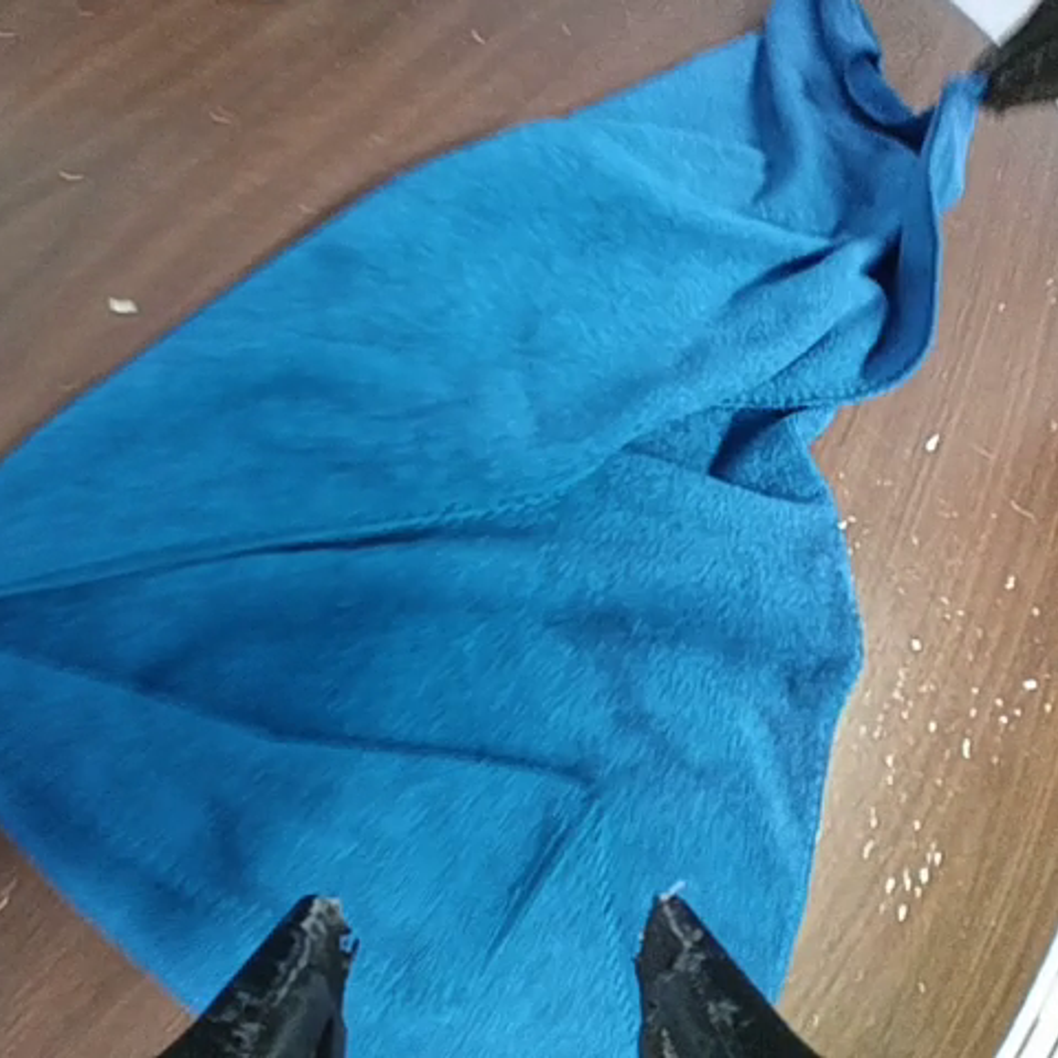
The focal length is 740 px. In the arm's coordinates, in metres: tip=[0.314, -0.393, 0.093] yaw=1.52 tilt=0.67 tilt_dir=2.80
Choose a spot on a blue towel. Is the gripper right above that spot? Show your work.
Blue towel: pixel (422, 596)
Going straight down, the gripper lands at: (419, 844)
Offset right in the image: about 0.001 m
Offset up in the image: about 0.059 m
Image right, in the arm's axes = (cos(yaw), sin(yaw)) = (cos(1.52), sin(1.52)) = (0.051, 0.999)
Image up, in the arm's axes = (-sin(yaw), cos(yaw)) = (-0.999, 0.051)
Move = offset right * image right + offset up * image up = 0.001 * (0.051, 0.999) + 0.059 * (-0.999, 0.051) = (-0.059, 0.004) m
Target = tip + move = (0.314, -0.393) + (-0.059, 0.004) = (0.255, -0.389) m
Length of the move = sqrt((-0.059)^2 + 0.004^2) = 0.059 m
Lined up (within 0.02 m)? 0.059 >= 0.02, so no
